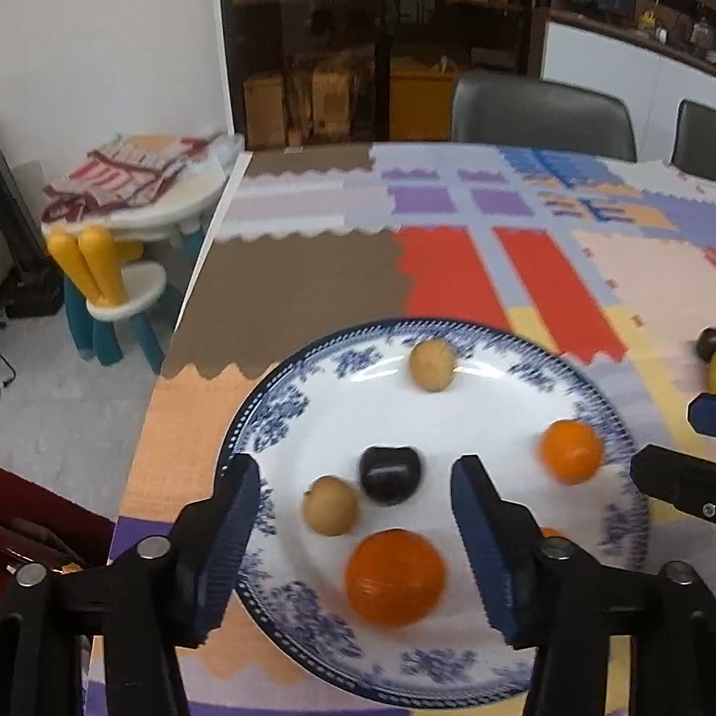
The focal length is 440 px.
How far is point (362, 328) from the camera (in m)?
0.271
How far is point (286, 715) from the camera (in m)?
0.132
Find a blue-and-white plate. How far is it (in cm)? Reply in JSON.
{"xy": [545, 359], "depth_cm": 25.3}
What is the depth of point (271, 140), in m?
1.195
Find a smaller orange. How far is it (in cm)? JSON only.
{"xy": [571, 450], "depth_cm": 19.1}
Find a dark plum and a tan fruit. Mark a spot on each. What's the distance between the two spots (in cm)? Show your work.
Dark plum: pixel (391, 474), depth ≈ 18.9 cm
Tan fruit: pixel (331, 504), depth ≈ 18.0 cm
Gap across the image ≈ 2.8 cm
Depth gap = 18.9 − 18.0 = 0.9 cm
Straight-line distance = √(gap across the image² + depth gap²) = √(2.8² + 0.9²) = 2.9 cm
